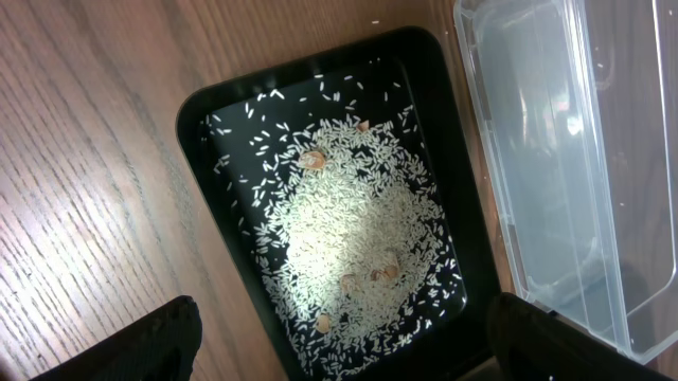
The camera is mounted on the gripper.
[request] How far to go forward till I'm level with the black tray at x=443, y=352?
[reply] About 0.152m along the axis.
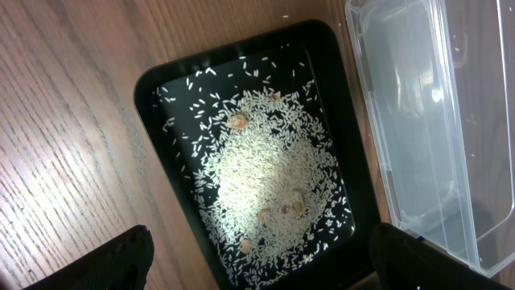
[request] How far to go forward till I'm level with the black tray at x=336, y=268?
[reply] About 0.151m along the axis.
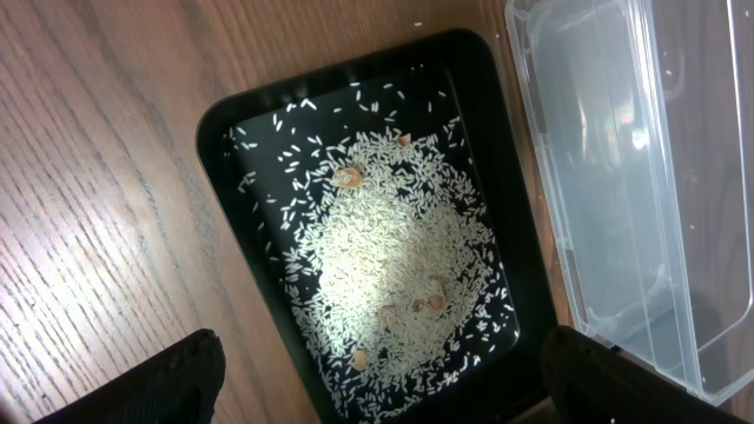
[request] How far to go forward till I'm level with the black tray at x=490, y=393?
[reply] About 0.151m along the axis.
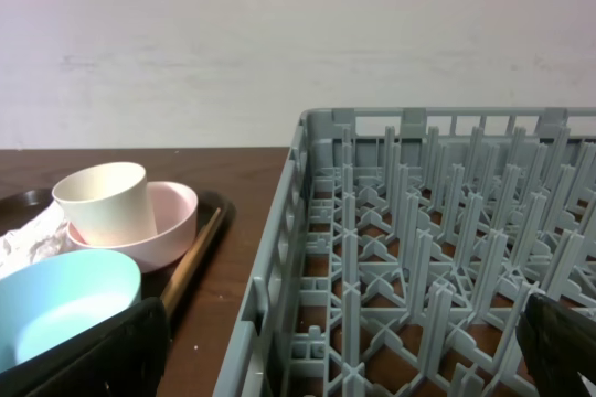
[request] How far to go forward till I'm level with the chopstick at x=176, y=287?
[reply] About 0.177m along the axis.
